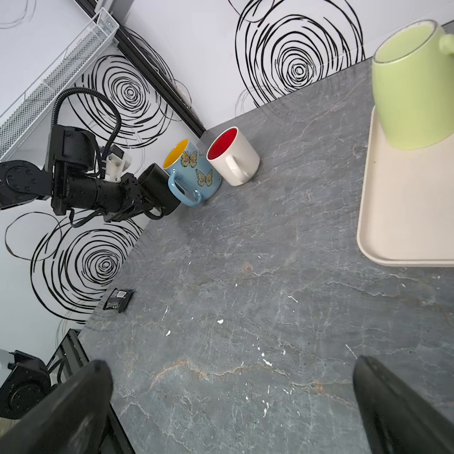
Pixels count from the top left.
**Given the gripper's current pointing direction, how far ahead of the fingertips is the light green mug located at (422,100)? Tell me briefly.**
Something like 234 millimetres.

**How much lateral travel brings the tool tip in line with the light green mug? Tell me briefly.**
199 millimetres to the right, roughly.

